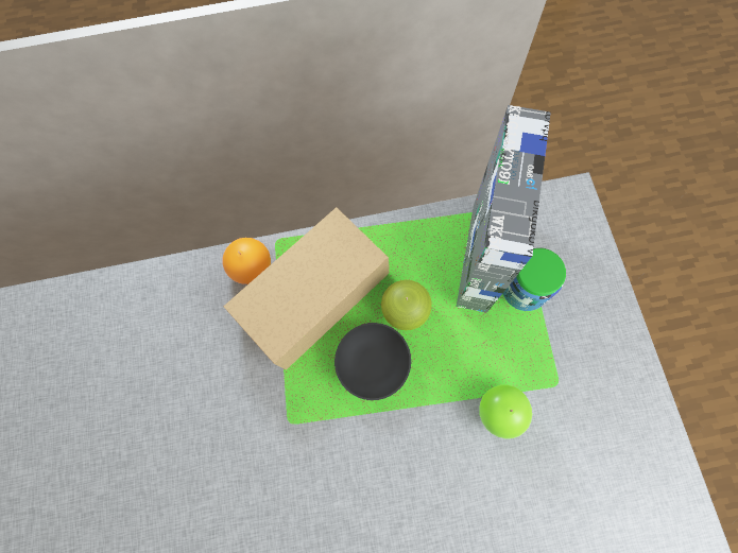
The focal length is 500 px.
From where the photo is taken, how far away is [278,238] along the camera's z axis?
891 millimetres

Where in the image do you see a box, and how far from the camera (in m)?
[504,209], 0.563 m

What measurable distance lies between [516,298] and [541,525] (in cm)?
33.6

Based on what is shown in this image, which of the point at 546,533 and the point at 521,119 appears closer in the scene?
the point at 521,119

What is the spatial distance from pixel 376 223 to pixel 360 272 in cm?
14.8

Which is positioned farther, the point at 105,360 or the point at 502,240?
the point at 105,360

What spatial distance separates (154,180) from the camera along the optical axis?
129.8 cm

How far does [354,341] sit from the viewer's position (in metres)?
0.818

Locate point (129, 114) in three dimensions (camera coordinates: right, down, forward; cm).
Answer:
(-49.7, -33.8, 104.0)

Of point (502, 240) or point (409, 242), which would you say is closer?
point (502, 240)

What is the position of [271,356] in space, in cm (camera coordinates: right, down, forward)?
(-14.4, 11.7, 74.4)

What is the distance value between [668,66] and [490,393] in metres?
1.910

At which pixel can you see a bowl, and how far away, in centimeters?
(373, 361), 81.5 centimeters

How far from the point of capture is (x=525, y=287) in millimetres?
732

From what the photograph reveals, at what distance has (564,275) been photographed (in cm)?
73.1

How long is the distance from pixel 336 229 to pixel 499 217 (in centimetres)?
30.9

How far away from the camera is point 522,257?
0.556 m

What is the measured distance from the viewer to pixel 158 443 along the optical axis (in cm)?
80.5

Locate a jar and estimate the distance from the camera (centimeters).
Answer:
[536,280], 73.1 centimeters

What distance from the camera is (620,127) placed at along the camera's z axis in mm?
1899
